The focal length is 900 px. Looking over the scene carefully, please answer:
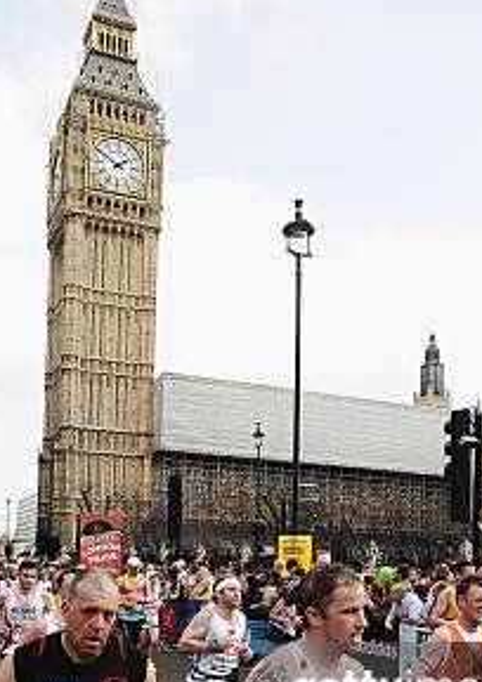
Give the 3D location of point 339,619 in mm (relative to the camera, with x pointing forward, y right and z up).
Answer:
(3135, 352, -1016)

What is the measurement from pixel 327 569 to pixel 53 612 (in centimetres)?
756

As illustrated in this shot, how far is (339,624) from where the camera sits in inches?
123

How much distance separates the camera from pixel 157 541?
7948cm

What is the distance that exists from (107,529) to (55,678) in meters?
14.0

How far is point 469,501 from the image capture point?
11860 mm

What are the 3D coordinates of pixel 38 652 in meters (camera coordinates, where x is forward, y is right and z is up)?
(3.40, -0.77, -1.20)

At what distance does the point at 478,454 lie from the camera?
1220cm

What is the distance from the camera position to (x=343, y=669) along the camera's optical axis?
326 cm

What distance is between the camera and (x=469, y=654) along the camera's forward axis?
528 centimetres

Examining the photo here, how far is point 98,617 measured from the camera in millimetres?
3296

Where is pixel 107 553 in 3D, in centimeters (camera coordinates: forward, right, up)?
(1552, -231, -373)

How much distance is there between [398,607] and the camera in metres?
14.4

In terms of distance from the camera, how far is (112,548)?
15628 millimetres
